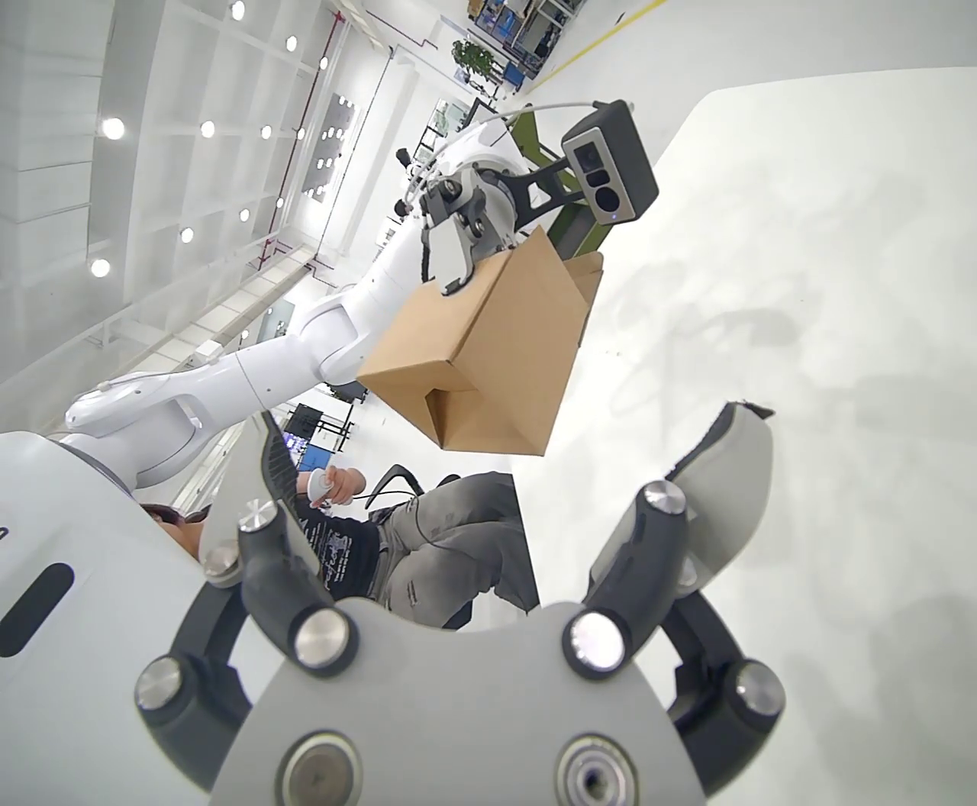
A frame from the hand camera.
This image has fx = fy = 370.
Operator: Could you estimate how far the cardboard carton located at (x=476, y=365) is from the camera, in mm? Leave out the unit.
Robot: 169
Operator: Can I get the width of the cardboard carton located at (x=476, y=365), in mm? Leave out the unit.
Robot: 109
